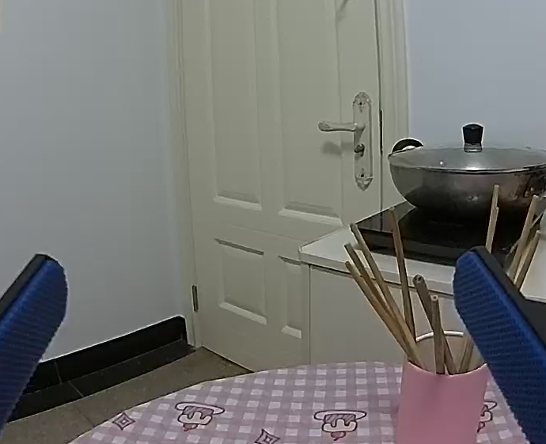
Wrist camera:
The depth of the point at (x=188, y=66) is 1.7 metres.
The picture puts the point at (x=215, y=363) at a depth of 1.9 metres.
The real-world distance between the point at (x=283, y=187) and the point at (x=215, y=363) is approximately 0.8 metres.
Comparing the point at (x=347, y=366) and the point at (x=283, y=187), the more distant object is the point at (x=283, y=187).
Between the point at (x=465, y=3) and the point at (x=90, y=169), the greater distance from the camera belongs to the point at (x=90, y=169).
